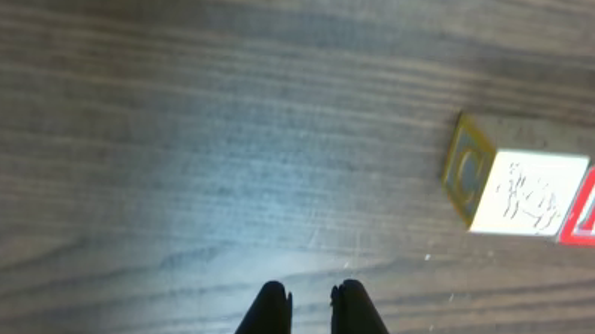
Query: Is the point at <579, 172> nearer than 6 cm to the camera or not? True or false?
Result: False.
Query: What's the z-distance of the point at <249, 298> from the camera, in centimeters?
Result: ~20.2 cm.
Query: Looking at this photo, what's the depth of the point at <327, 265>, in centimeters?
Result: ~19.6 cm.
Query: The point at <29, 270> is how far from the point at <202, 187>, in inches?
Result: ~3.0 in.
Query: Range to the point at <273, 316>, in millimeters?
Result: ~79 mm.
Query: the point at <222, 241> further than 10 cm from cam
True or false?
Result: True.
